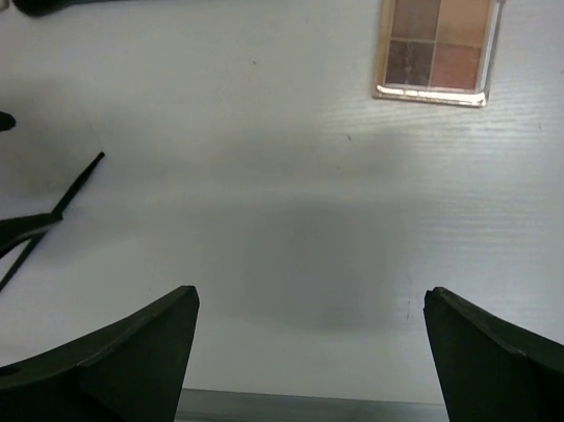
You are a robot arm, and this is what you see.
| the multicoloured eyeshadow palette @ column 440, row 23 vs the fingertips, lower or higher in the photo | higher |
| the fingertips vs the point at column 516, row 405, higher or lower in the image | higher |
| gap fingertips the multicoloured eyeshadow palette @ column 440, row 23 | 7.2 inches |
